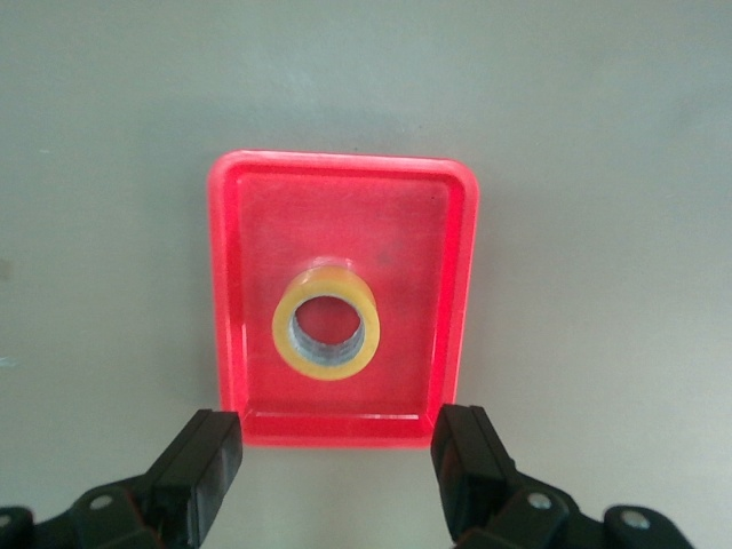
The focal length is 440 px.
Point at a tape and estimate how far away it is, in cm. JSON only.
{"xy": [316, 359], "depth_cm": 47.5}
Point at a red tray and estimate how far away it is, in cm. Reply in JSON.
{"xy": [390, 220], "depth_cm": 47.0}
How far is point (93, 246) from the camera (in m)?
0.467
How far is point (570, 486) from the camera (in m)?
0.583
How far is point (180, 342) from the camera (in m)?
0.503
